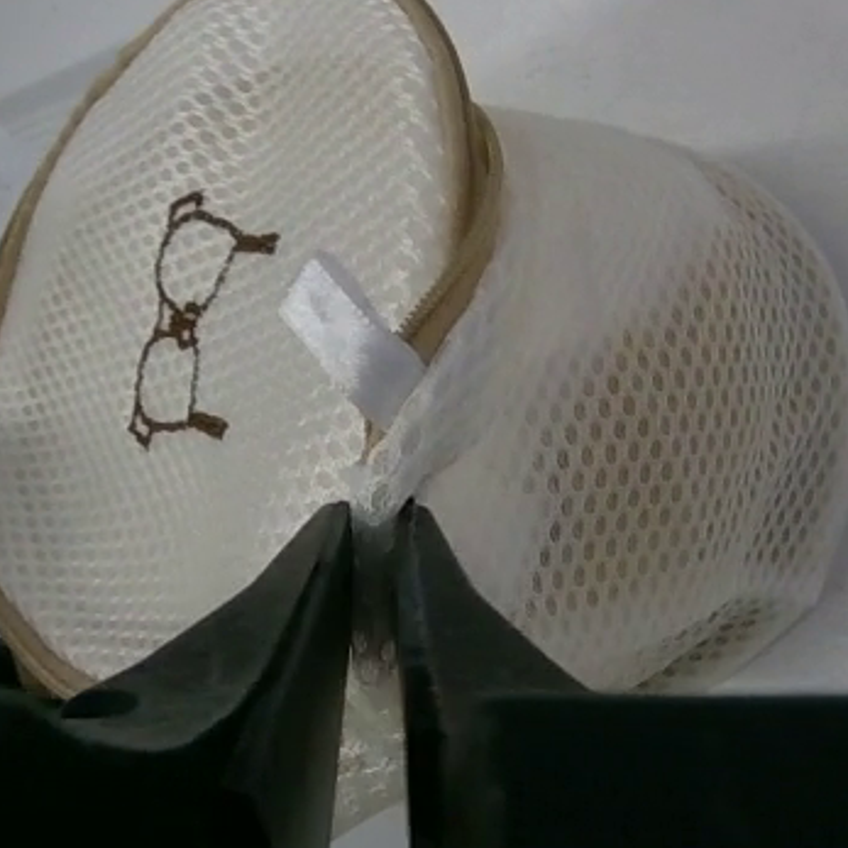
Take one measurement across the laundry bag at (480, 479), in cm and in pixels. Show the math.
Real span ~ 21.6 cm
Edge pixels: (15, 213), (764, 642)
Span in pixels = sqrt((764 - 15)**2 + (642 - 213)**2) = 863 px
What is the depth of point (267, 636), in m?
0.093
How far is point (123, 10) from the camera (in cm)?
50.8
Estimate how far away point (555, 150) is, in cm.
18.0
